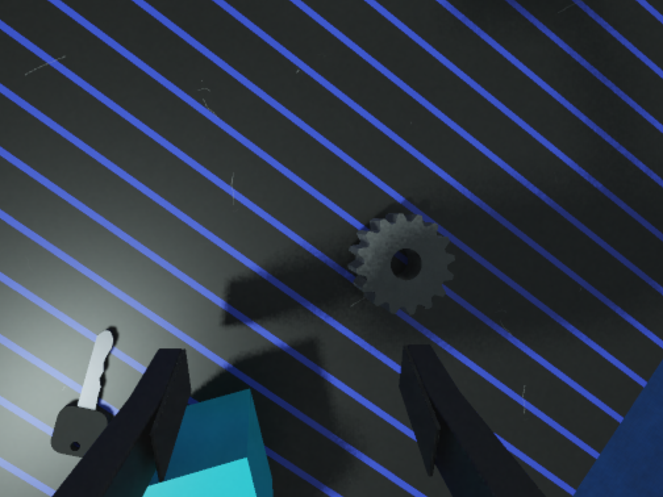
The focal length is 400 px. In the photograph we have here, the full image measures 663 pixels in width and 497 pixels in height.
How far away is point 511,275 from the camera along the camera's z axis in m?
0.195

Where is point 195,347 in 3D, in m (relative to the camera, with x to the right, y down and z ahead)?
(-0.059, 0.042, 0.171)

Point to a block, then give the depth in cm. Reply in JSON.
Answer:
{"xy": [213, 476], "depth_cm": 12.6}

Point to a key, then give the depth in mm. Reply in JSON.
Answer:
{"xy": [84, 412], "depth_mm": 162}

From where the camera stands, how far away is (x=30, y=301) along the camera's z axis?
15.7 cm

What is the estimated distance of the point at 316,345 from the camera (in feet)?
0.594

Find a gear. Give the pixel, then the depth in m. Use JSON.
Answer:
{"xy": [417, 270], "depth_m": 0.173}

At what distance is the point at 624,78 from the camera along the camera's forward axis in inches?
7.79

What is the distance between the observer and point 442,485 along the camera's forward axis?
0.647ft

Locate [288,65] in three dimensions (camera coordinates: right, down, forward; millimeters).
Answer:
(-19, -80, 169)

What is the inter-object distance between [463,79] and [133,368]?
19.3 cm

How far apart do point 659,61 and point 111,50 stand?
0.827 feet

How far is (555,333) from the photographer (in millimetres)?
202

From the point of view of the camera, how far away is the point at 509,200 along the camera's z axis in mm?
192

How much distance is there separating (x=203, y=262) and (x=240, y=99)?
72mm

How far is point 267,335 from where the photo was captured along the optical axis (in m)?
0.177

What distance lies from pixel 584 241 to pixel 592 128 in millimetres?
54
